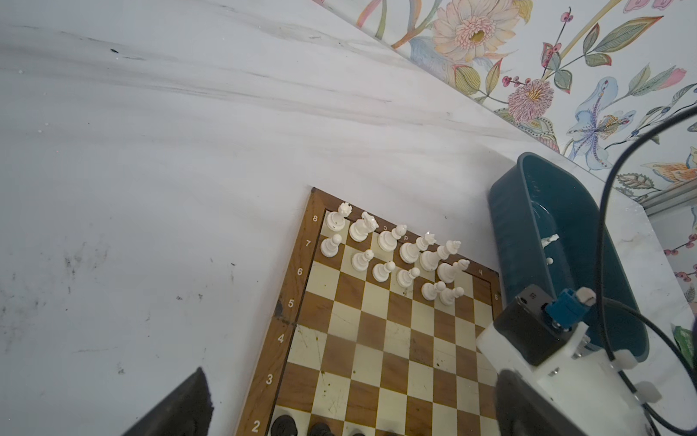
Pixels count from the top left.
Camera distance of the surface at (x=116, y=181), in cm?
22.7cm.
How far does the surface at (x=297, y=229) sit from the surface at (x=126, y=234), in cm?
12.8cm.
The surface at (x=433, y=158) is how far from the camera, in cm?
41.3cm.
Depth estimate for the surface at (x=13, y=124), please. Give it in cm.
21.4cm.
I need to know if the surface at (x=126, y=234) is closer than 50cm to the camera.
Yep.
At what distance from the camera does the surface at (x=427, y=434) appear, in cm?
22.6cm.
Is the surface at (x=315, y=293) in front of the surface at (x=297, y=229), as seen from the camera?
Yep.
